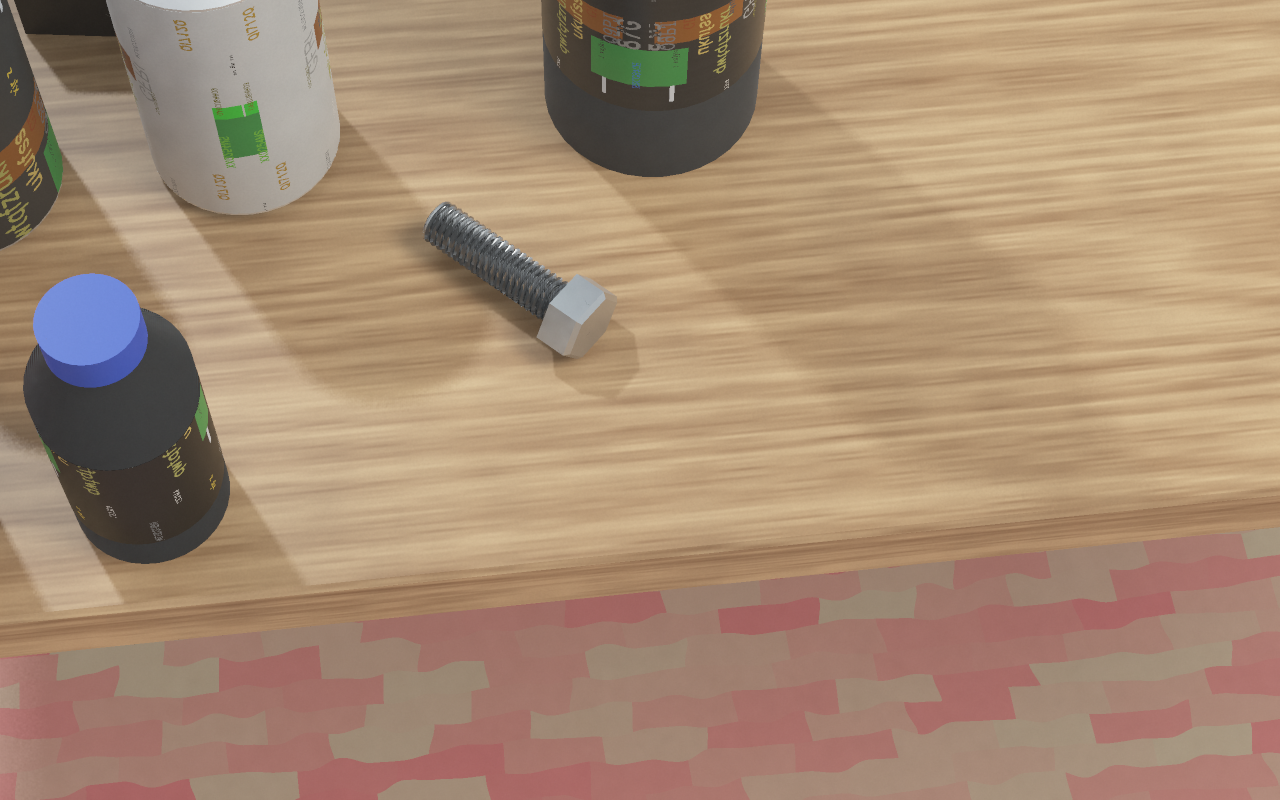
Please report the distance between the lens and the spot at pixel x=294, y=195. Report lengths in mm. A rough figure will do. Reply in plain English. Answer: The depth is 818 millimetres.
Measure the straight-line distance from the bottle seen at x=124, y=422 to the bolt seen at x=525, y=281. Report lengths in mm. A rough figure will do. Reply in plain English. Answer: ~158 millimetres
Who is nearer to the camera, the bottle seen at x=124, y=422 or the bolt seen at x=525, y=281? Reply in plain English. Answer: Pretty sure it's the bottle.
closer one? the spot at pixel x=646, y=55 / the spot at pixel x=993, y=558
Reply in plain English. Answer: Going with the spot at pixel x=646, y=55.
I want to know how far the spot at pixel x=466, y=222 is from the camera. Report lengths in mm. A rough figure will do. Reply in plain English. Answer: 802 millimetres or so.
